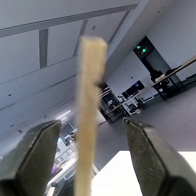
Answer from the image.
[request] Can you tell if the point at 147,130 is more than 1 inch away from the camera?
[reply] Yes.
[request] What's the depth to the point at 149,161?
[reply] 2.4 inches.
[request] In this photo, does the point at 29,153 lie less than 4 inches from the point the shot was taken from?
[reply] Yes.
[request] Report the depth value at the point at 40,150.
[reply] 2.5 inches.
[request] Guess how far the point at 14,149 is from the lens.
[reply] 2.4 inches.
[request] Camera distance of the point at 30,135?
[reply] 2.7 inches.
